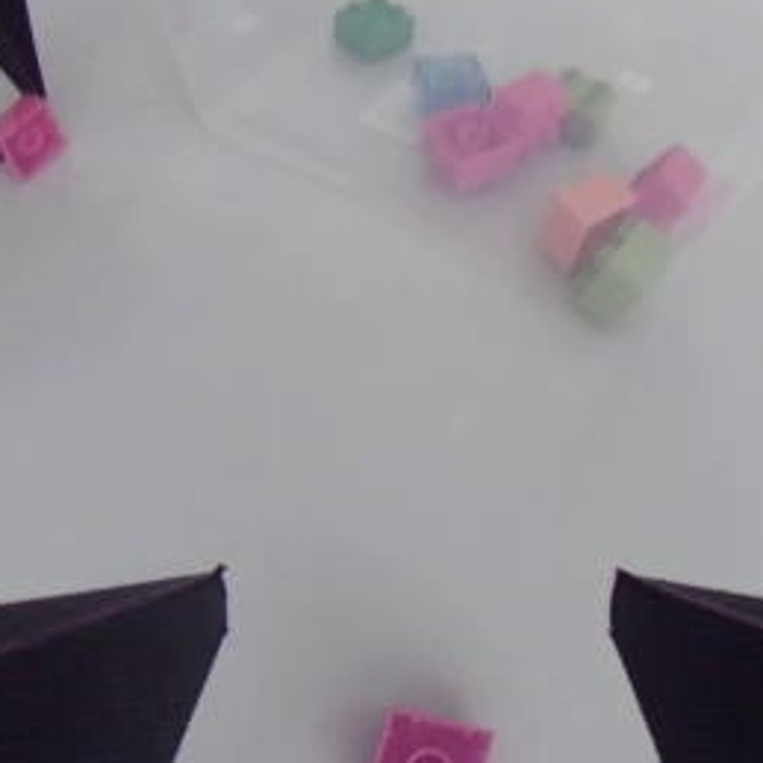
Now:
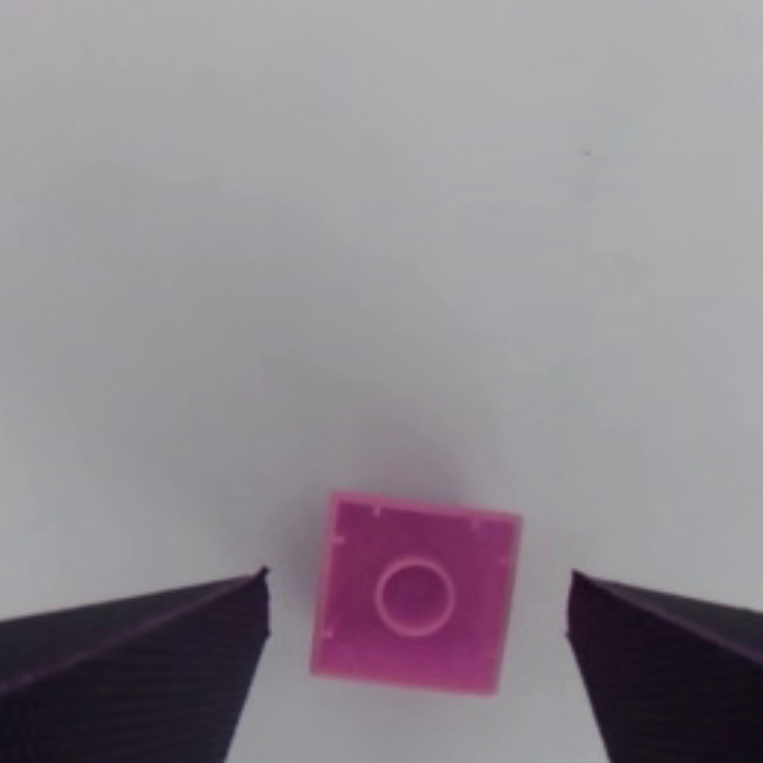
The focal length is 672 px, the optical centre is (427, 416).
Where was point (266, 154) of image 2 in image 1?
[362, 486]
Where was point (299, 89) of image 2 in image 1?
[387, 444]
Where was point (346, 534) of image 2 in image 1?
[394, 731]
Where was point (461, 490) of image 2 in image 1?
[459, 714]
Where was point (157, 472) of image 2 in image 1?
[268, 677]
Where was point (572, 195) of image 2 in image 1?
[549, 540]
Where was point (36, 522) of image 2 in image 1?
hidden
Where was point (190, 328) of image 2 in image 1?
[302, 591]
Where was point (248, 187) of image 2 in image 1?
[349, 506]
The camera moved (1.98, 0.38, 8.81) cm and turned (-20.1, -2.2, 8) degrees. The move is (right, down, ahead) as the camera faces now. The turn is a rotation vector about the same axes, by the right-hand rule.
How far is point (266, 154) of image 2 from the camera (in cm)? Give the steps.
Match in image 1: (362, 486)
Lens distortion: too large to triangulate
Depth by eye ≈ 13.6 cm
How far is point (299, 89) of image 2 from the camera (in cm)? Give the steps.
Match in image 1: (387, 444)
Lens distortion: too large to triangulate
Depth by eye ≈ 13.8 cm
